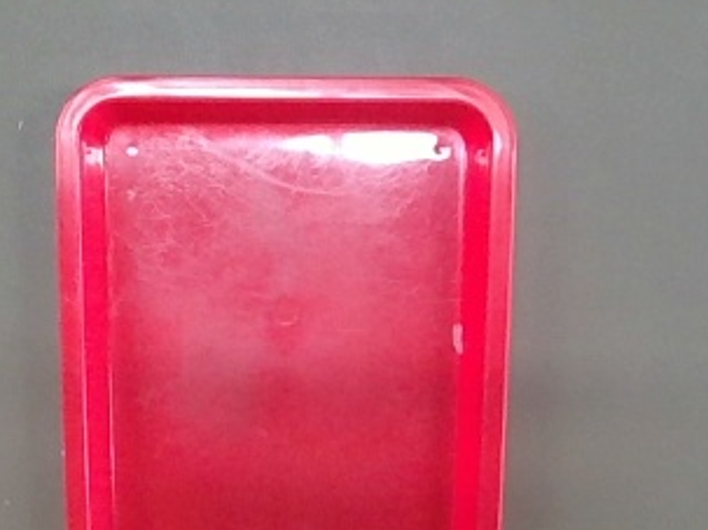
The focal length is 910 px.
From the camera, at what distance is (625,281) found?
572 mm

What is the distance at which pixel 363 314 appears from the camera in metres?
0.563

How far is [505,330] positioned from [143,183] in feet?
0.775

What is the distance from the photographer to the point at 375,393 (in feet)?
1.857

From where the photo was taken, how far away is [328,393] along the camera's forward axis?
22.21 inches

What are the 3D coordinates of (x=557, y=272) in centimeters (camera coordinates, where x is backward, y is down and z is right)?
(-56.9, 0.5, 12.4)

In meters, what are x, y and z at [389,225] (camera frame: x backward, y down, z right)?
(-0.561, -0.023, 0.021)

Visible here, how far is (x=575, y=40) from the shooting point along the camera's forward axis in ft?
1.845

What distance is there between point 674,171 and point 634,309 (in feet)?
0.284

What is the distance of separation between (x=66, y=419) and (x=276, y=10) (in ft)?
0.901

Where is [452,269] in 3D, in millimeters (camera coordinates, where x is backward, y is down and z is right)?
(-565, 4, 60)

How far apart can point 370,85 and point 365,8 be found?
0.168 ft

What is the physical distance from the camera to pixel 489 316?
548 millimetres

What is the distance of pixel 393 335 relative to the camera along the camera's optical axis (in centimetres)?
56.5

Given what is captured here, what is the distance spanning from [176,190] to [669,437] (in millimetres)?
346

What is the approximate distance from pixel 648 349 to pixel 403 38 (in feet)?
0.800

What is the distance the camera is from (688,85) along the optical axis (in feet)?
1.862

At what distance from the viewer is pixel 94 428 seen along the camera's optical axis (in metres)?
0.536
